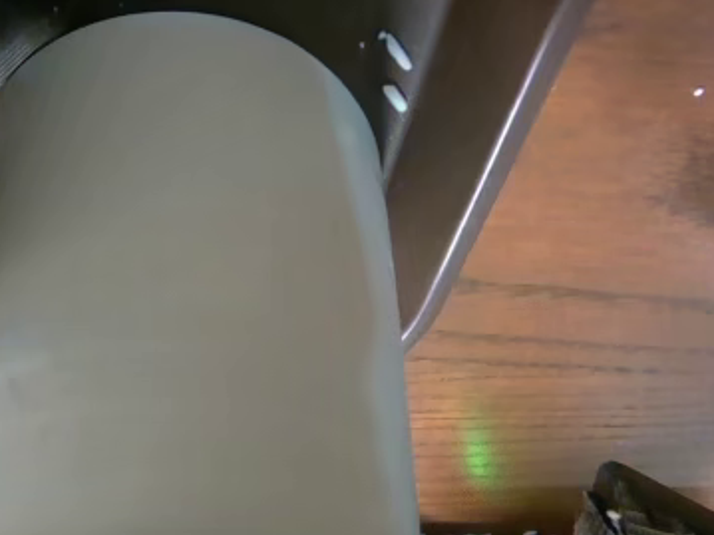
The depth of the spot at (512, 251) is 153 mm.
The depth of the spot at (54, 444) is 56 mm.
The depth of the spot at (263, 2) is 101 mm.
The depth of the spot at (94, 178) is 71 mm.
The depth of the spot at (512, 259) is 154 mm.
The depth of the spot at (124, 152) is 73 mm.
